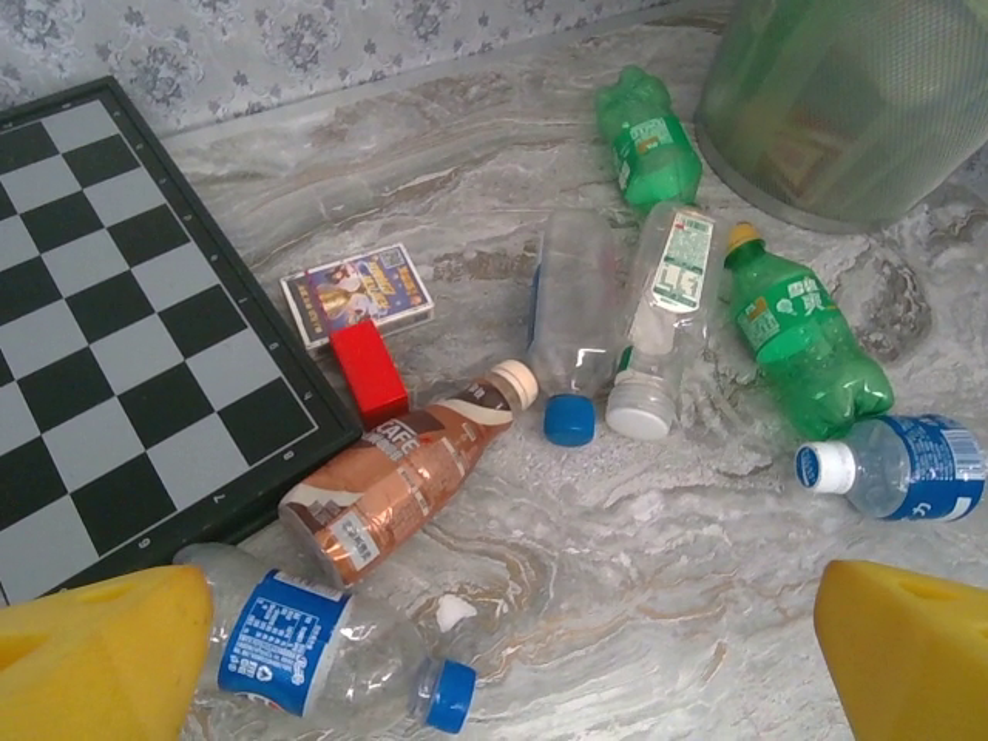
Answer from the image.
How much do the fingers need to go left or right to get in line with the green bottle at pixel (649,142)?
=> I'd say 0.104 metres right.
Tell me the sideways distance I'd have to cover to line up with the brown bottle at pixel (394,487).
=> Around 0.058 metres left.
Compute the distance along the gripper's forward axis from the finger tips to the green bottle at pixel (649,142).
=> It's 0.414 metres.
What's the along-axis gap between the gripper tips and the brown bottle at pixel (394,487)?
=> Looks like 0.182 metres.
